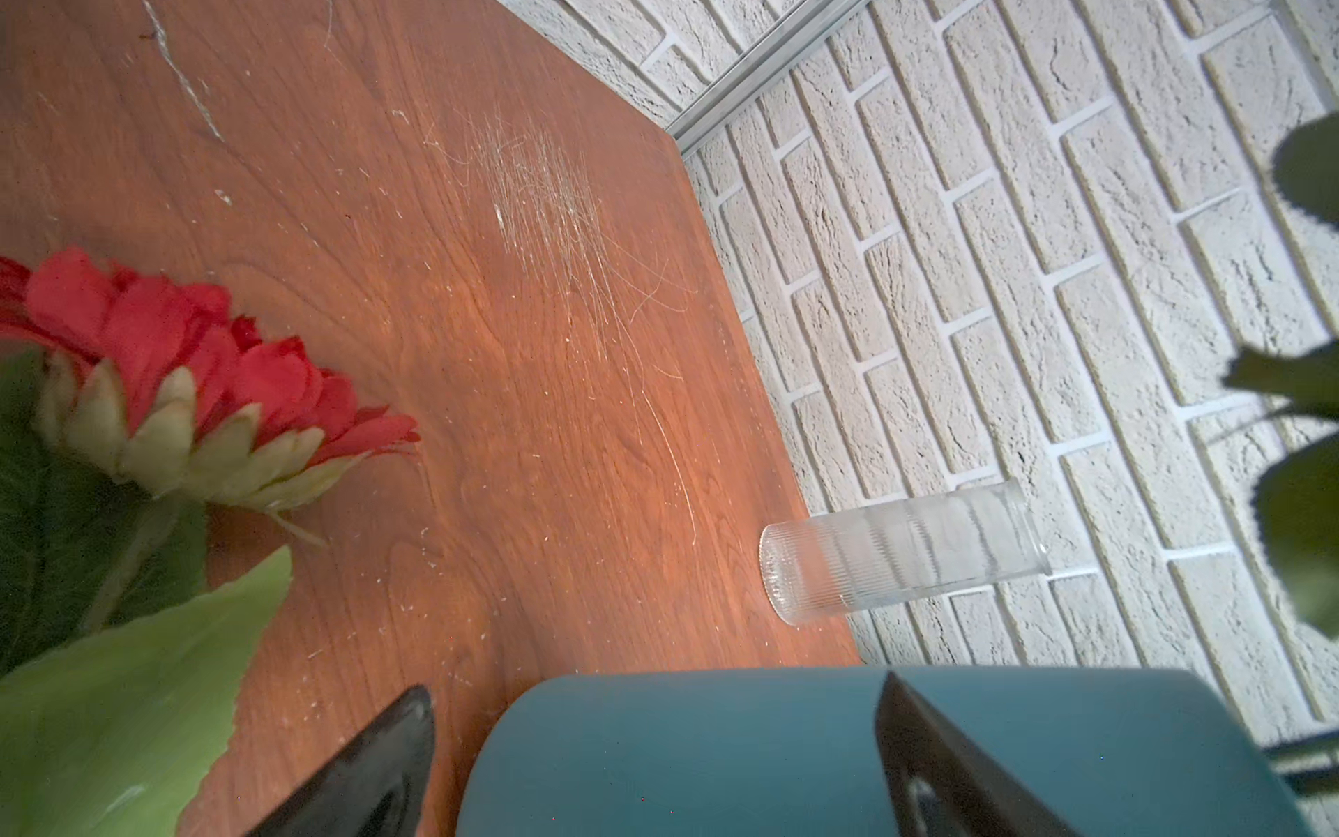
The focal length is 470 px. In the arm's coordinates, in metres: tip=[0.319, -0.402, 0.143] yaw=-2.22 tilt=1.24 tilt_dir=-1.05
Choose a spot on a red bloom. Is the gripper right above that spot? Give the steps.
Red bloom: at (180, 356)
Going straight down, the gripper lands at: (375, 740)
Error right in the picture ~ -0.091 m
Error up in the picture ~ 0.064 m
Picture right, in the arm's axes = (cos(yaw), sin(yaw)) = (cos(-2.22), sin(-2.22)) = (-0.605, -0.797)
Picture up, in the arm's axes = (-sin(yaw), cos(yaw)) = (0.797, -0.605)
Move = error right * picture right + error up * picture up = -0.091 * (-0.605, -0.797) + 0.064 * (0.797, -0.605) = (0.106, 0.034) m
New position = tip + move = (0.319, -0.402) + (0.106, 0.034) = (0.425, -0.368) m
Length of the move = sqrt(0.106**2 + 0.034**2) = 0.111 m
Lined up (within 0.02 m)? 0.111 >= 0.02, so no
